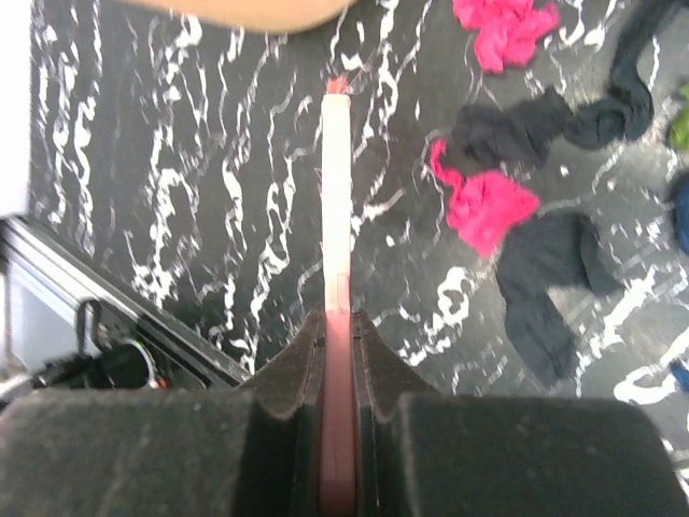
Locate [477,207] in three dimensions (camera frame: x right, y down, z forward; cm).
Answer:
(8.9, -3.7, 28.3)

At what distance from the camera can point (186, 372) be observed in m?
0.48

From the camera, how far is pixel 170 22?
1.214ft

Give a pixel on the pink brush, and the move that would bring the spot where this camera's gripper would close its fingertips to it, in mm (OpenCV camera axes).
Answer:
(337,194), offset (-1, -42, -10)

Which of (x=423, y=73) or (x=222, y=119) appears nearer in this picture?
(x=423, y=73)

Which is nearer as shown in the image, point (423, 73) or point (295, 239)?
point (423, 73)

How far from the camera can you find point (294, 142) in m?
0.34

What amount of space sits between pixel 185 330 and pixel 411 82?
13.57 inches

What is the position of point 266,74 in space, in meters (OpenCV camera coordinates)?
(-0.063, -0.151, 0.338)

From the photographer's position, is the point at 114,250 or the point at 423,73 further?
the point at 114,250

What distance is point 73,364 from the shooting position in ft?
1.36

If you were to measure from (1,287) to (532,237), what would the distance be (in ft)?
2.43

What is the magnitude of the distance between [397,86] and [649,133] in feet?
0.51

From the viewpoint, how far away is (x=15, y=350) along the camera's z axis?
68.2cm

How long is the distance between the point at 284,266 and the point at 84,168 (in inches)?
11.33

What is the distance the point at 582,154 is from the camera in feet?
0.82

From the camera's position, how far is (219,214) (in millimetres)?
398

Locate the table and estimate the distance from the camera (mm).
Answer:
(194, 162), 397 mm

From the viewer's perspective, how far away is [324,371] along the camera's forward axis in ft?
0.31
